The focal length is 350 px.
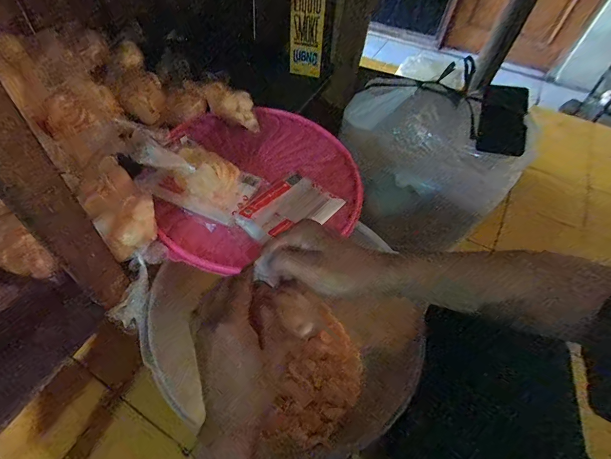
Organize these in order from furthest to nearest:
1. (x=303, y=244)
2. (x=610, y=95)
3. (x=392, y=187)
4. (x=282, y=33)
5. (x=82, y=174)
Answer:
(x=610, y=95), (x=392, y=187), (x=282, y=33), (x=82, y=174), (x=303, y=244)

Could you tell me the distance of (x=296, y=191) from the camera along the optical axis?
0.519m

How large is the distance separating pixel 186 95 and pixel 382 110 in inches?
15.45

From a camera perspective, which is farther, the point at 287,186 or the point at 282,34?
the point at 282,34

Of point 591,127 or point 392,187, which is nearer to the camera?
point 392,187

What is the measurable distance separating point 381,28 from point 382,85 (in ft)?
6.640

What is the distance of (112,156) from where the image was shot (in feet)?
1.490

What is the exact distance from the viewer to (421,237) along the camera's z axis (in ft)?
2.718

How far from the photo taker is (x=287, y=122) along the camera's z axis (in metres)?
0.614

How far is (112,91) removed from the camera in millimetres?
525

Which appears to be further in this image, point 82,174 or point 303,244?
point 82,174

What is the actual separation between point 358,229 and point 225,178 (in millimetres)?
213

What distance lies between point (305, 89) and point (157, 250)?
477mm

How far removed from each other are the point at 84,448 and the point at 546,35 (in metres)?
2.231

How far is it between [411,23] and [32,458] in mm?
2648

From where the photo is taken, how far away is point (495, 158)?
2.140ft

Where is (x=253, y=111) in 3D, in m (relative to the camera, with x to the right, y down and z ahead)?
(-0.092, -0.207, 0.598)

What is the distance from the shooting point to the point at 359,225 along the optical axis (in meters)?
0.535

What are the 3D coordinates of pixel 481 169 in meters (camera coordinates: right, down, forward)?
(0.317, -0.110, 0.673)

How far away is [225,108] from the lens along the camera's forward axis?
56.3 centimetres

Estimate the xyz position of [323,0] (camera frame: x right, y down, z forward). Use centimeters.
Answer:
(2.8, -38.8, 59.3)

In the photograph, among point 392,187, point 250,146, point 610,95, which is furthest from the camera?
point 610,95

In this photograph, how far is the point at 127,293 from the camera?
41.4cm
